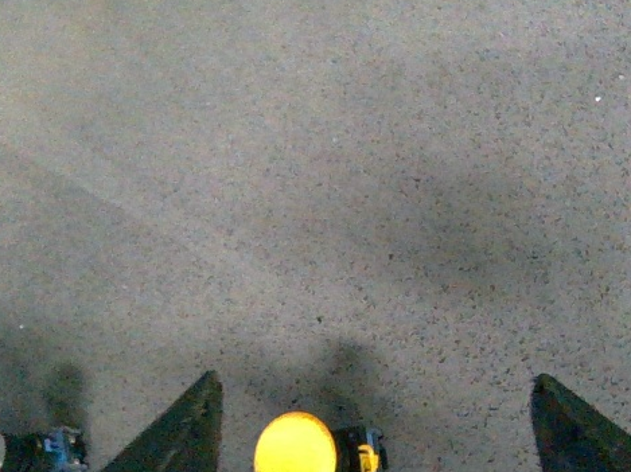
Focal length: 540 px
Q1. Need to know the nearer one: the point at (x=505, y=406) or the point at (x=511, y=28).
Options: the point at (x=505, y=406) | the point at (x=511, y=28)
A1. the point at (x=505, y=406)

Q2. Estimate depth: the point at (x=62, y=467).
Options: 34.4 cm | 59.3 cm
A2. 34.4 cm

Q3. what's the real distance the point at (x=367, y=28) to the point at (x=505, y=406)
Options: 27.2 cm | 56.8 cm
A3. 27.2 cm

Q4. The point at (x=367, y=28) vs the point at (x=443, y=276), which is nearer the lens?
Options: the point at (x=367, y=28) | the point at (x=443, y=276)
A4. the point at (x=443, y=276)

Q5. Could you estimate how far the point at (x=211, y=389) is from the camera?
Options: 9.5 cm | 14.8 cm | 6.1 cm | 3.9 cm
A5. 9.5 cm

